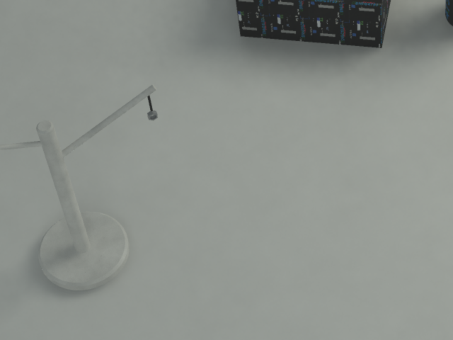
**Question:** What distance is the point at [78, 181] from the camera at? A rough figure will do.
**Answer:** 1.6 metres

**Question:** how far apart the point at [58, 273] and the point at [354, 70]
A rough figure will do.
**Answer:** 0.5 metres

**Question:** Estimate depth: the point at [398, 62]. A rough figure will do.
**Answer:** 1.7 metres

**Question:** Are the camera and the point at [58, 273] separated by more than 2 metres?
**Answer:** No

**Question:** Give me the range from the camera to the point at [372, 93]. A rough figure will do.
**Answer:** 1.7 metres

